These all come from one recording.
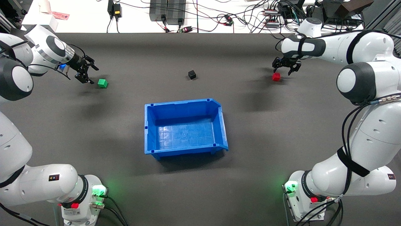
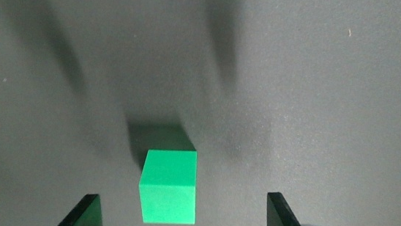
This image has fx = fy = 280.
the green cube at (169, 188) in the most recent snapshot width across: 3.5 centimeters
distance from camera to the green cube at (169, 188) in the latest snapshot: 17.2 centimeters
